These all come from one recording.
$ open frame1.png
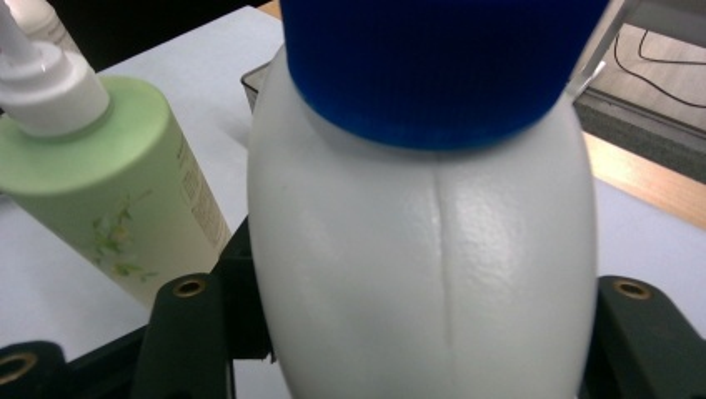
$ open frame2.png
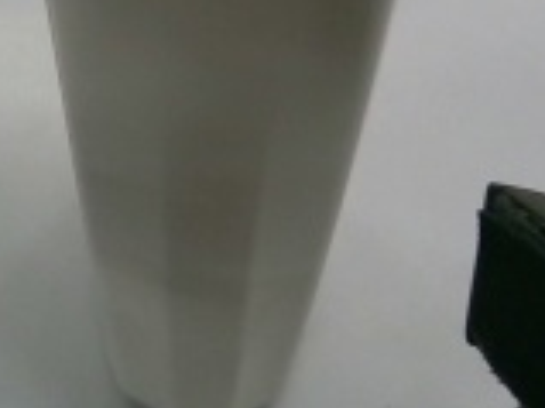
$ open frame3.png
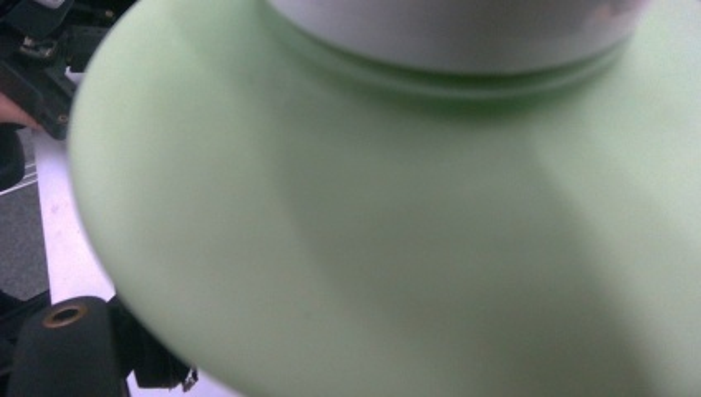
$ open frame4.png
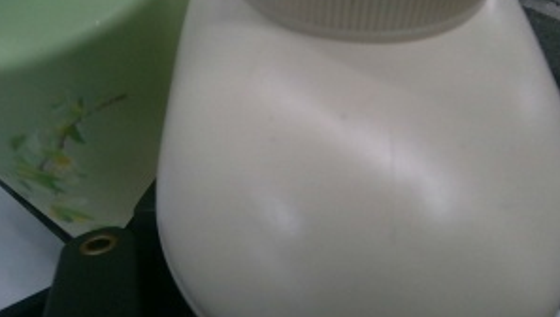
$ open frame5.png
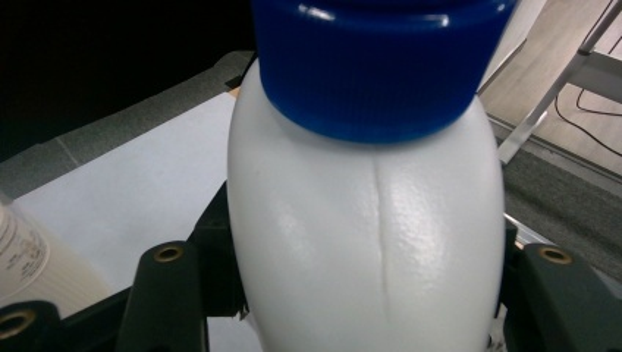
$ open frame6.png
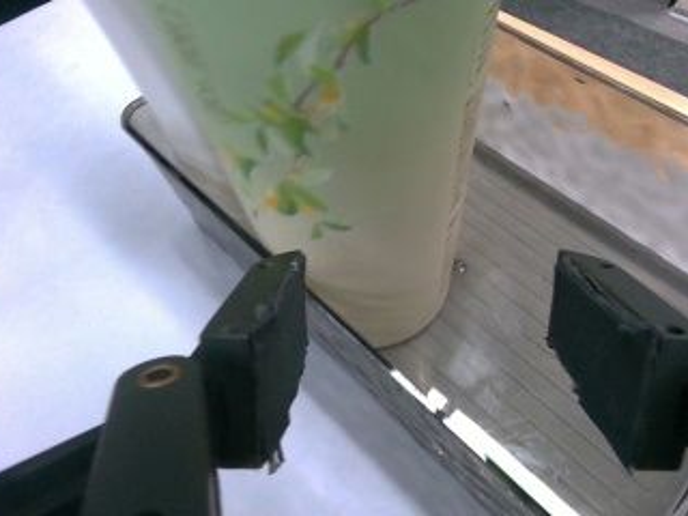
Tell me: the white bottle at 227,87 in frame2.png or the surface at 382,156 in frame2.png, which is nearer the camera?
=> white bottle at 227,87 in frame2.png
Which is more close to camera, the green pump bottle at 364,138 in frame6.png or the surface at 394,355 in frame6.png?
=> green pump bottle at 364,138 in frame6.png
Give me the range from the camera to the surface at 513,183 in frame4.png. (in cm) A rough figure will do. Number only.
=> 6
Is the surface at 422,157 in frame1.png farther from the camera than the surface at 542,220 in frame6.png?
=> No.
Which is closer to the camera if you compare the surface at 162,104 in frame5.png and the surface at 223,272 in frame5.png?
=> surface at 223,272 in frame5.png
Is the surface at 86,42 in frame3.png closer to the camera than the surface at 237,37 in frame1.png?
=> Yes.
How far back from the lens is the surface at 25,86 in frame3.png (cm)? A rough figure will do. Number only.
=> 25
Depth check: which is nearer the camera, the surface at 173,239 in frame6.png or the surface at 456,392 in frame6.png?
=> surface at 456,392 in frame6.png
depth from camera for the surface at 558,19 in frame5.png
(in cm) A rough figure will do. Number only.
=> 222
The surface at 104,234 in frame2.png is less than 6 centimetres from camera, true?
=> No.
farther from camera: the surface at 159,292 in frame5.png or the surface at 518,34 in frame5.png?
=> surface at 518,34 in frame5.png
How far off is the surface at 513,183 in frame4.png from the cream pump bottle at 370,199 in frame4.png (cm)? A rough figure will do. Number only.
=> 2
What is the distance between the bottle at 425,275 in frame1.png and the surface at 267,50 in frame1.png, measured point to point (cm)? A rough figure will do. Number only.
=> 54
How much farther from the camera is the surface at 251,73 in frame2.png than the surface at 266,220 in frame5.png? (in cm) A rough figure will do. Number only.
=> 3
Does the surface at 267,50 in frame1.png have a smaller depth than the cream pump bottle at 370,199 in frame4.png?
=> No.
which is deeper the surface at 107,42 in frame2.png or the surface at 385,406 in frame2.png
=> surface at 385,406 in frame2.png
